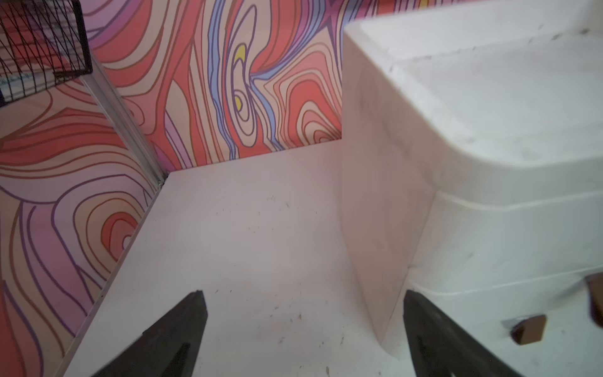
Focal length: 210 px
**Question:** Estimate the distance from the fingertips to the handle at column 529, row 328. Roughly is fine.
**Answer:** About 0.26m.

